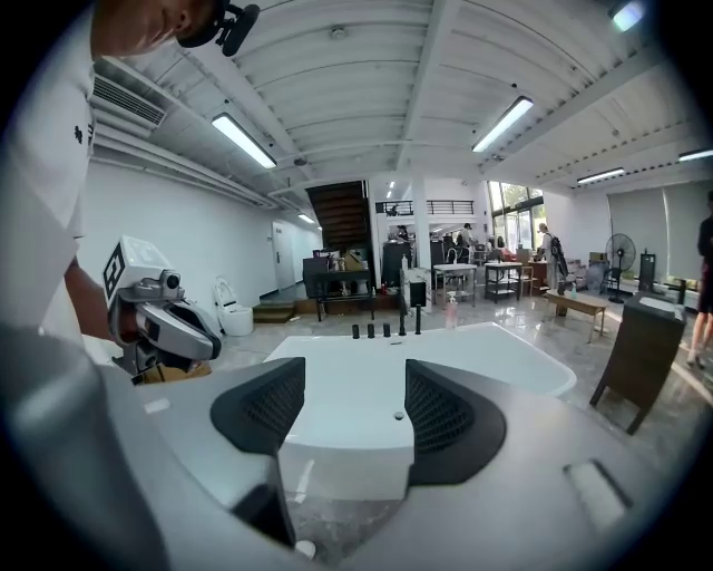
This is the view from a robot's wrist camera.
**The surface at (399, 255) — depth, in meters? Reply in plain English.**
The depth of the surface at (399, 255) is 3.354 m.

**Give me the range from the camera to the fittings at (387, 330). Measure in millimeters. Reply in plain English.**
The distance between the lens and the fittings at (387, 330) is 1041 mm.

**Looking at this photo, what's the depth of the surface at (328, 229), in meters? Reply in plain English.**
The depth of the surface at (328, 229) is 4.751 m.

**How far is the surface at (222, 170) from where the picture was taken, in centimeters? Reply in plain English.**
The distance between the lens and the surface at (222, 170) is 222.7 cm.

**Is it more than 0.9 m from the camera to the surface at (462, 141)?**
yes

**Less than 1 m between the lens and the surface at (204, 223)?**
no

